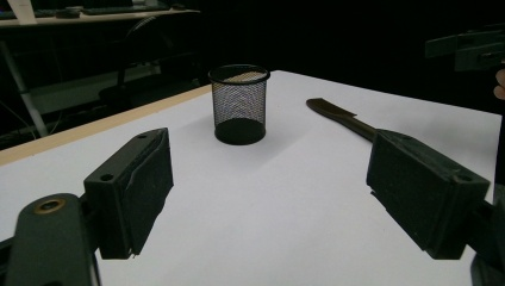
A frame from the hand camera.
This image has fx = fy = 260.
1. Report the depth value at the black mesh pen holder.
The depth is 34.9 cm.
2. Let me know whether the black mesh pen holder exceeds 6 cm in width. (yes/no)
yes
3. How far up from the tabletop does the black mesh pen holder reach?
I'd say 10.0 cm.
